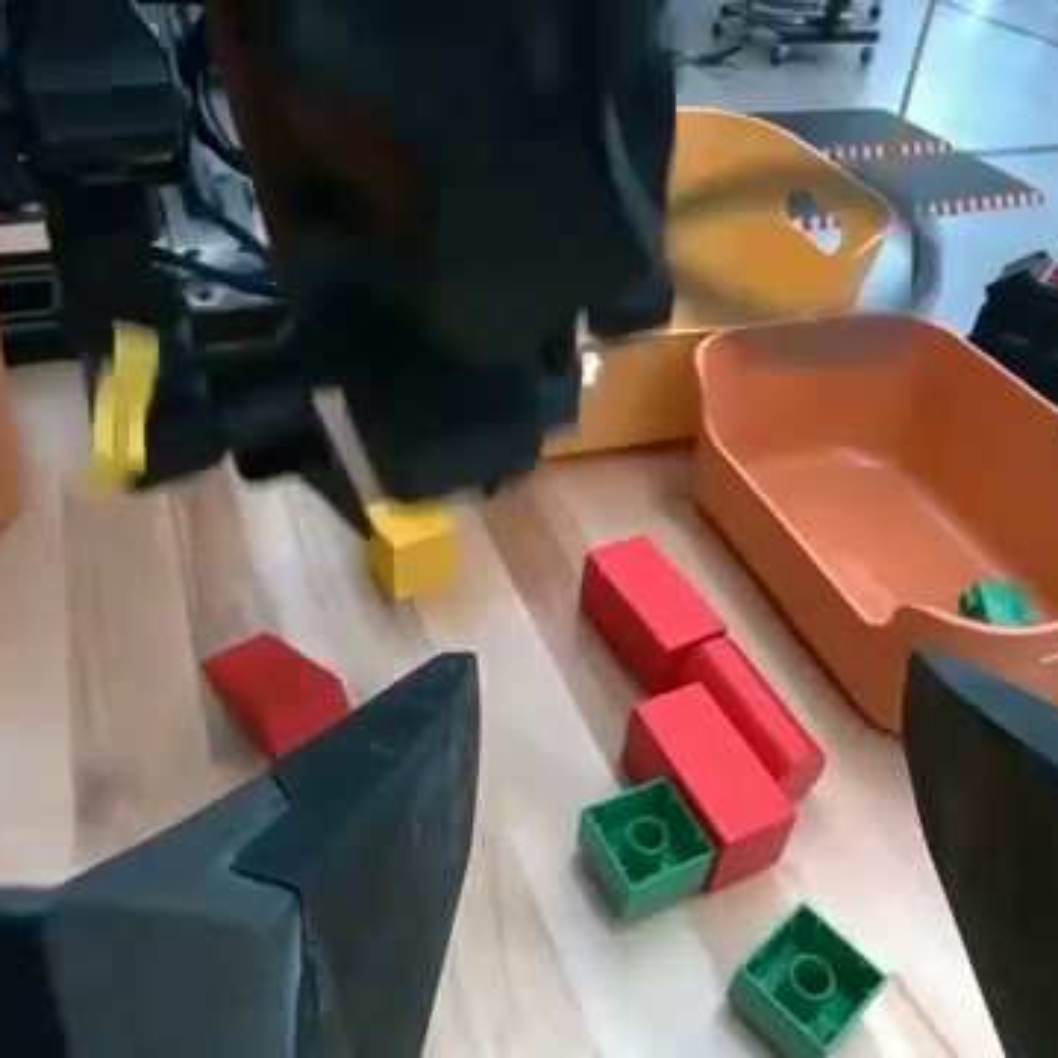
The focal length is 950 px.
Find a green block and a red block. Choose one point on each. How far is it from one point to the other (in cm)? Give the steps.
Green block: pixel (645, 841), depth ≈ 31.2 cm
Red block: pixel (689, 747), depth ≈ 32.1 cm
Offset across the image ≈ 3.3 cm
Depth offset = 32.1 − 31.2 = 0.9 cm
Distance = √(offset across the image² + depth offset²) = √(3.3² + 0.9²) = 3.4 cm
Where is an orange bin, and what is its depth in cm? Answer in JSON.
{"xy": [897, 480], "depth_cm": 49.7}
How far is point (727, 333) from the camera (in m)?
0.436
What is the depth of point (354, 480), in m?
0.332
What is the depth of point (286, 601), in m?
0.394
